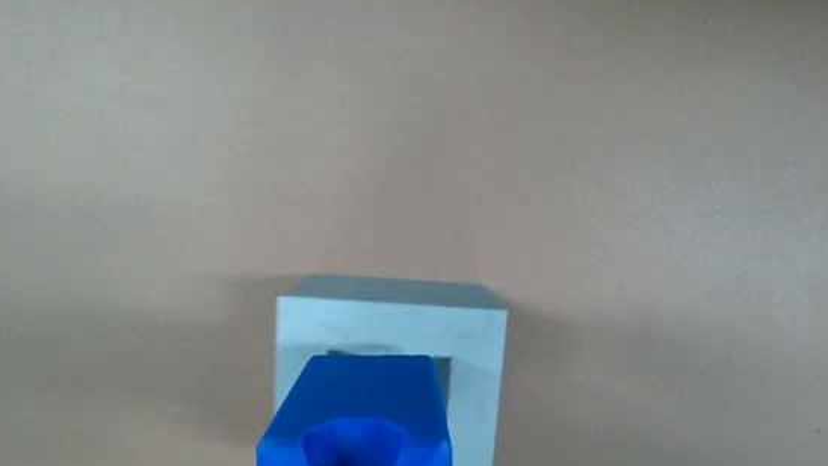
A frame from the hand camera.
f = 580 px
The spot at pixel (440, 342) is 0.077 m above the tabletop.
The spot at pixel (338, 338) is 0.079 m above the tabletop.
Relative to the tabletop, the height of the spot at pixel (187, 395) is 0.000 m.
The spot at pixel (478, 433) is 0.076 m above the tabletop.
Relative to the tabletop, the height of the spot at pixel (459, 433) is 0.076 m.
